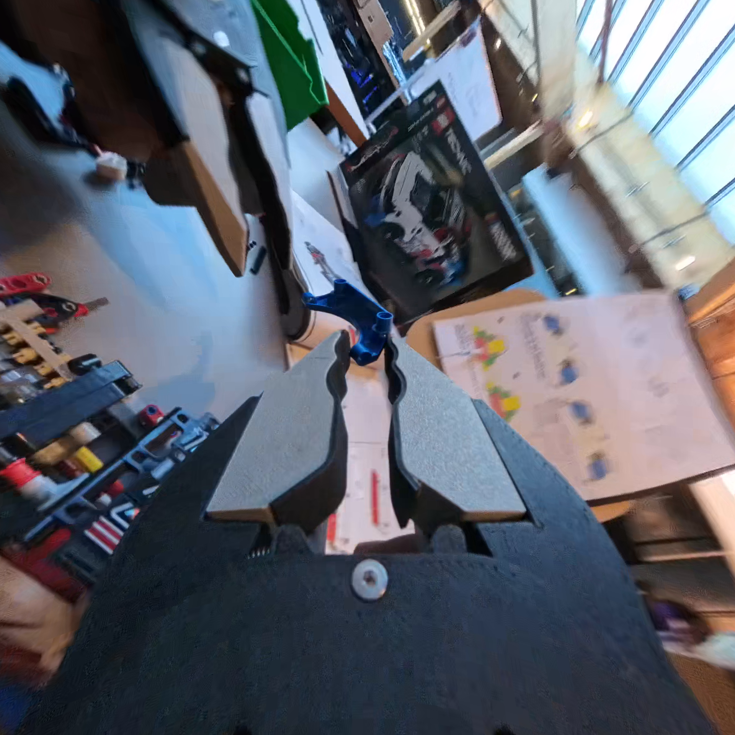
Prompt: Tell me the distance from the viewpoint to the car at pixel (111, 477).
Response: I'd estimate 0.112 m.

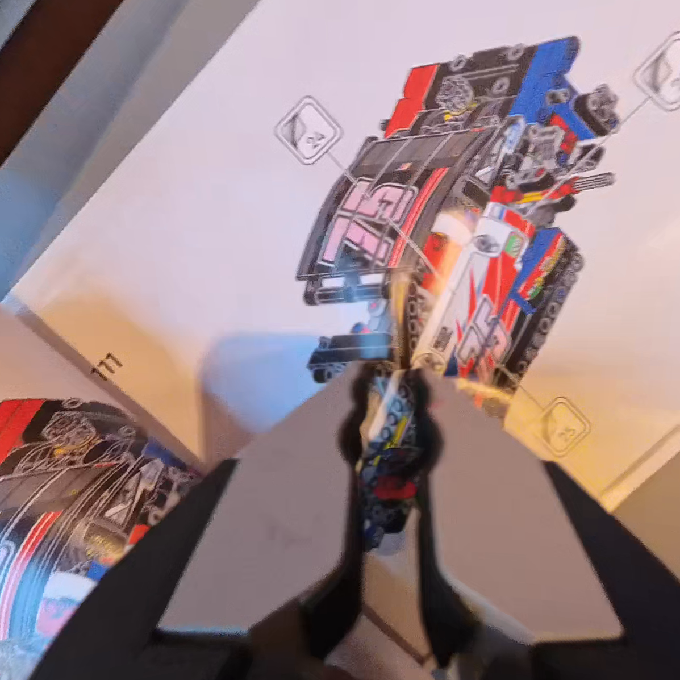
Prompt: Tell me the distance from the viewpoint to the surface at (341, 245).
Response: I'd estimate 0.155 m.

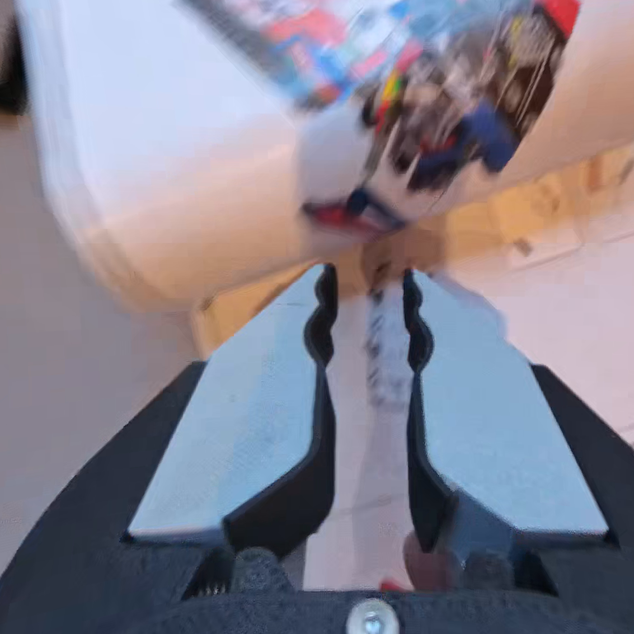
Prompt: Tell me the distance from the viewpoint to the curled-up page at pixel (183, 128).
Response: I'd estimate 0.134 m.

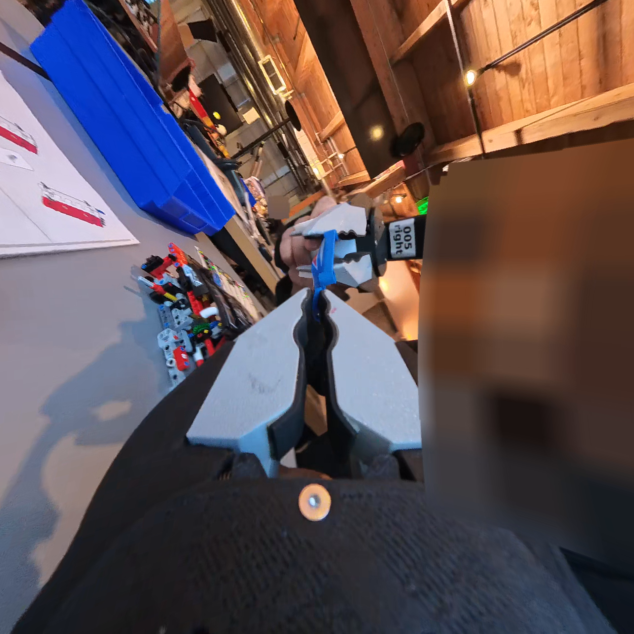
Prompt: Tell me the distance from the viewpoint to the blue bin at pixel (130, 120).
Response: I'd estimate 0.380 m.

